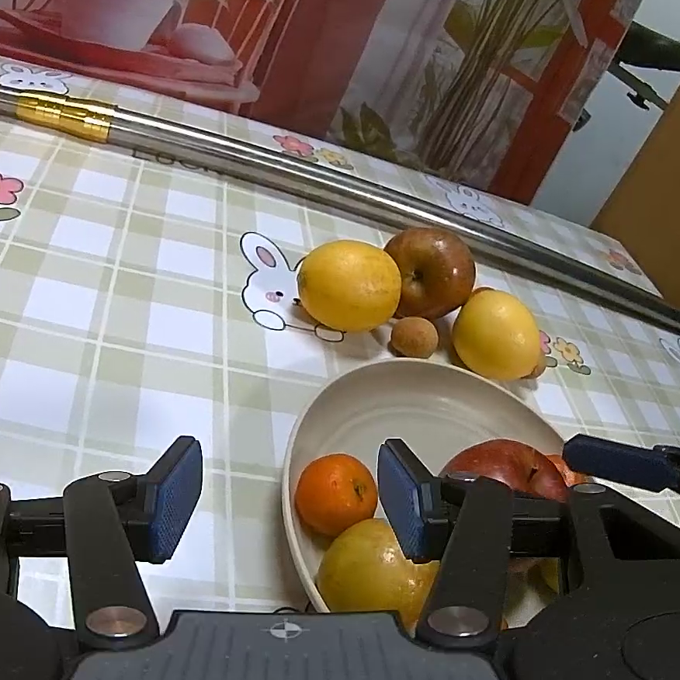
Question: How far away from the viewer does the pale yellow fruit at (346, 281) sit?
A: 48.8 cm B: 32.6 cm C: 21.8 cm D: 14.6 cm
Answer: B

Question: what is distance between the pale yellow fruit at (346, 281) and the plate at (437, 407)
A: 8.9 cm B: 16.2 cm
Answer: A

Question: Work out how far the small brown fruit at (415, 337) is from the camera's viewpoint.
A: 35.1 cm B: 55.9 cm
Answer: A

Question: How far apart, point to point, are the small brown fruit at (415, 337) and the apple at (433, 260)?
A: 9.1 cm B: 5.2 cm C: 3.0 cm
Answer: B

